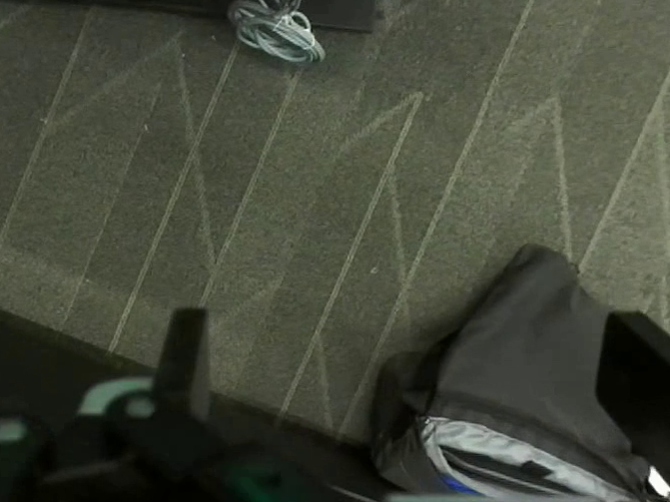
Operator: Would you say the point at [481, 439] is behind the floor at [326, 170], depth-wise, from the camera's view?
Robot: no
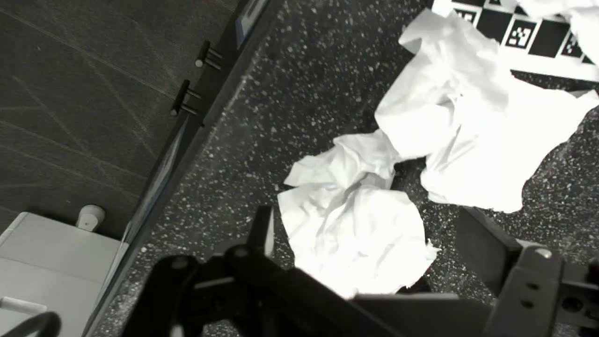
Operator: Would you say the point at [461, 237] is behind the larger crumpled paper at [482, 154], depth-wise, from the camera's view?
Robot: no
